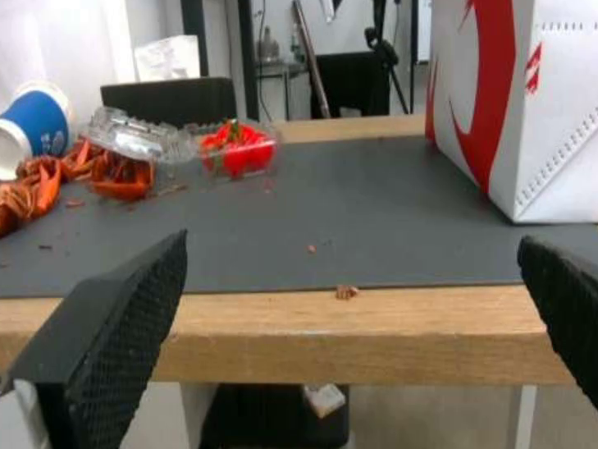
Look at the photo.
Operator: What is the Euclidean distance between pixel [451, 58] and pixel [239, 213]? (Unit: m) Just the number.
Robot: 0.221
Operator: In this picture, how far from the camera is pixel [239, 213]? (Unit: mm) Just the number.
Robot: 338
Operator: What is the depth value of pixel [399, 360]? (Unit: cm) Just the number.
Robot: 17.8
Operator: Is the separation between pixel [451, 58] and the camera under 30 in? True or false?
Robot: True.
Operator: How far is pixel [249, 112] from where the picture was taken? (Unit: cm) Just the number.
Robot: 151.3
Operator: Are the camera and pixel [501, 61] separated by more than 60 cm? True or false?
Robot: False.
